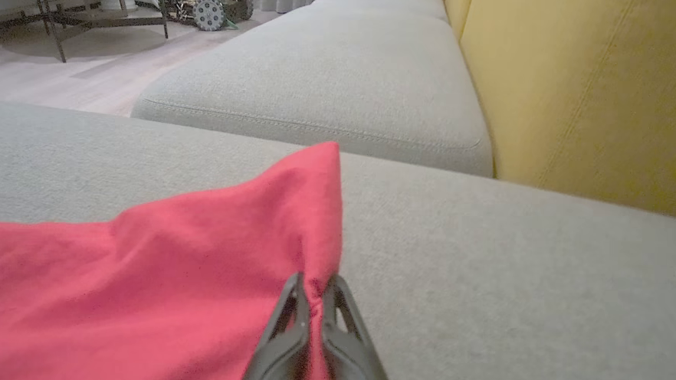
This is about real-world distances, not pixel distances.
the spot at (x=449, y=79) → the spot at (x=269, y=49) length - 33.5 cm
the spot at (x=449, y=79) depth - 74.9 cm
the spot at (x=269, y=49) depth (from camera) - 74.0 cm
